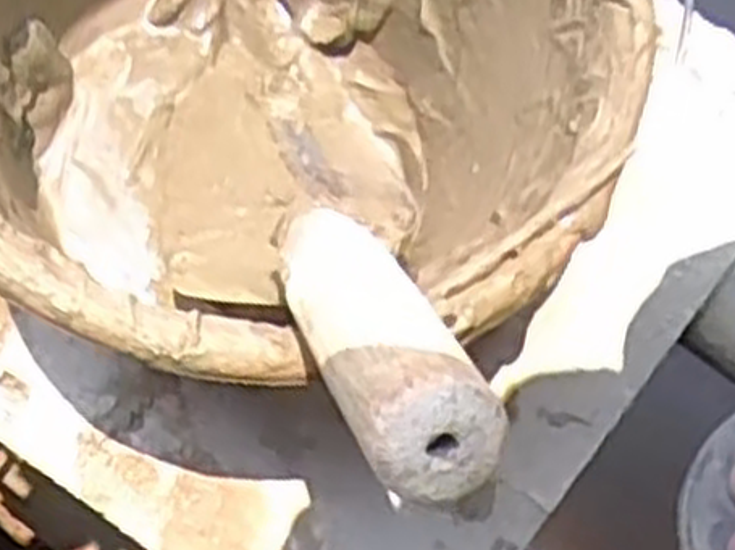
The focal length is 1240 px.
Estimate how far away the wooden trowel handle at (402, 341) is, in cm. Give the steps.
Edge pixels: (286, 227), (478, 492)
Actual size ≈ 8.4 cm
Size in the image = √((478 - 286)² + (492 - 227)²) = 327 px
Distance from the camera = focal length · actual size / size in the image = 1240 · 8.4 / 327 = 31.9 cm
